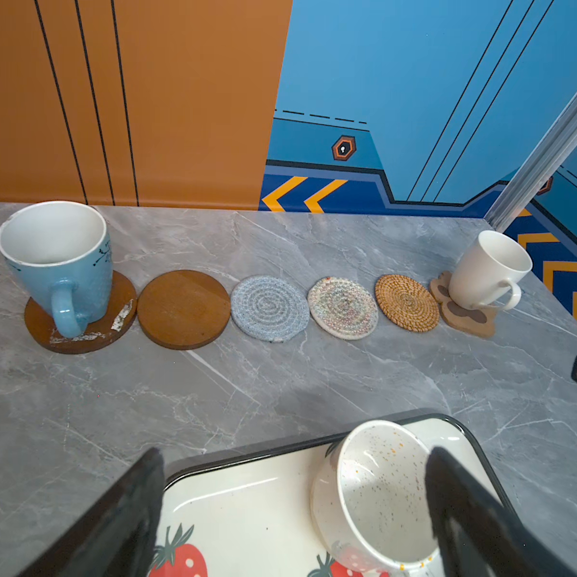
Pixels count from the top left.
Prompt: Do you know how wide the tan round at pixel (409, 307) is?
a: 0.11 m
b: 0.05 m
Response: a

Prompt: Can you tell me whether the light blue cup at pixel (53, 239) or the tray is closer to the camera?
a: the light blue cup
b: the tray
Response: b

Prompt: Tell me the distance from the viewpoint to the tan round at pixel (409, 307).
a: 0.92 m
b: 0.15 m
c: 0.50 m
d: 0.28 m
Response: c

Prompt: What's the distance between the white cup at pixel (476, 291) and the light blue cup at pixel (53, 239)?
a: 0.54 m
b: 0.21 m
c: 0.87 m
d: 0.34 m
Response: a

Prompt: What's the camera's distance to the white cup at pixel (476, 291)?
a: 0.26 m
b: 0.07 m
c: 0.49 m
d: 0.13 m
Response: c

